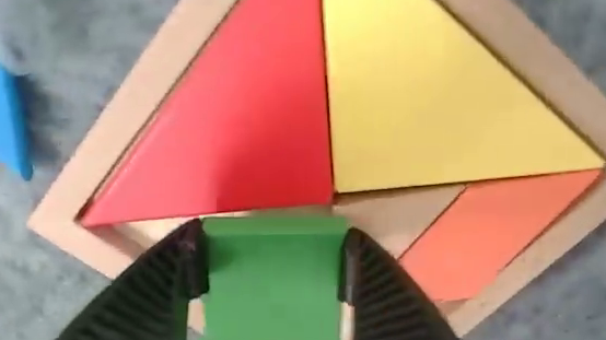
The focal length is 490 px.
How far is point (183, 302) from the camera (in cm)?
10.2
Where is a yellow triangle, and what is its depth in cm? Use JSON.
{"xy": [422, 86], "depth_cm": 11.6}
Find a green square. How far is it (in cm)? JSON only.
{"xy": [271, 294], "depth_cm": 12.5}
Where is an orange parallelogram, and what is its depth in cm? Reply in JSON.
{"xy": [488, 229], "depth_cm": 13.4}
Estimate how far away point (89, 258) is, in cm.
13.9
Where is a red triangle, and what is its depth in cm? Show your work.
Location: (246, 130)
Endpoints: (192, 66), (331, 169)
Size in the image = √((331 − 192)² + (169 − 66)²) = 173 px
Physical size ≈ 4.2 cm
Distance from the camera = focal length × physical size ÷ size in the image = 490 × 4.2 ÷ 173 = 11.9 cm
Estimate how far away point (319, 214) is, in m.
0.132
